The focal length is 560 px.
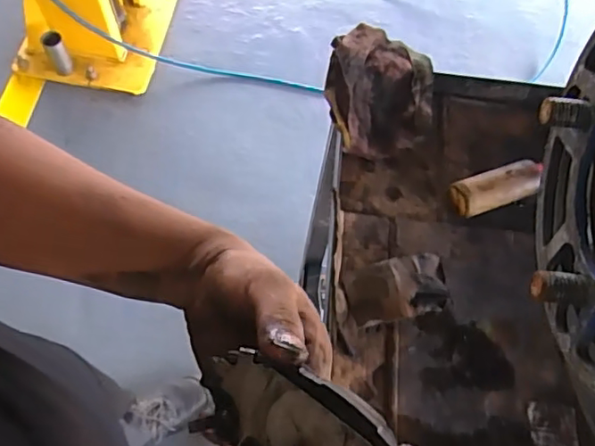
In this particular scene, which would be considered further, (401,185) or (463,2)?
(463,2)

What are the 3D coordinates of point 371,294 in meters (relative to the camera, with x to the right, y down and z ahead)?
(0.080, 0.077, 0.606)

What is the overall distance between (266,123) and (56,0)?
627 mm

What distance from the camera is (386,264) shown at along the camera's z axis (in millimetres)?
619

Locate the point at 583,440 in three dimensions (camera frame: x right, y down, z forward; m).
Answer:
(0.291, 0.221, 0.572)

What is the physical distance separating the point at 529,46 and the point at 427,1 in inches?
13.25

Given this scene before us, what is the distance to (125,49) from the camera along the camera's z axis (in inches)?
62.26

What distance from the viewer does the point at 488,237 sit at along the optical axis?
0.653 meters

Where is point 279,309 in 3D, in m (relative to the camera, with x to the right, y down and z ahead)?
(-0.009, 0.045, 0.291)

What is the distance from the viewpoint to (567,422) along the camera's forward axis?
0.579 m

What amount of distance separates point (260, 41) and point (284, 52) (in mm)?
86

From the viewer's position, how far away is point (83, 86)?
62.45 inches

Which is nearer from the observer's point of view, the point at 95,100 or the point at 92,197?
the point at 92,197

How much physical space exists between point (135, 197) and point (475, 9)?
1.618 meters

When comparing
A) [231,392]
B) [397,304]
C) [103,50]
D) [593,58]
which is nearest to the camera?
[593,58]

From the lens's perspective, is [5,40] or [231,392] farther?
[5,40]

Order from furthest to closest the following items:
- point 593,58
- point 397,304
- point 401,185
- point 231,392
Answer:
1. point 401,185
2. point 397,304
3. point 231,392
4. point 593,58

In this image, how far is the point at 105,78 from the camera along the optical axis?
1.592m

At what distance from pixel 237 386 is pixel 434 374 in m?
0.356

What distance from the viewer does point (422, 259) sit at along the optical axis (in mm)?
625

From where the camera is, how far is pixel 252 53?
1681 mm

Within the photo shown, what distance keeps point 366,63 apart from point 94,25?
1.103m

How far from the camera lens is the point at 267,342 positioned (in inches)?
10.68
